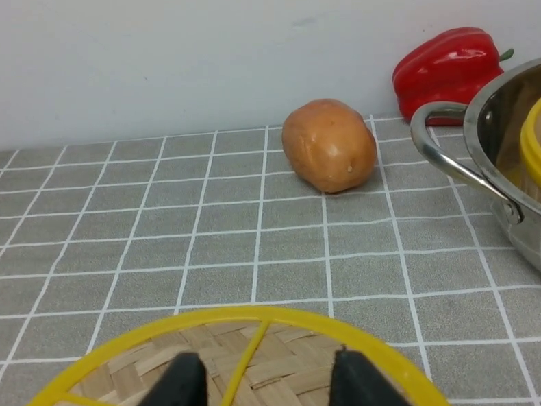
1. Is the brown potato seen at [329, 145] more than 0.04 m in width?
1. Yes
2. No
1. Yes
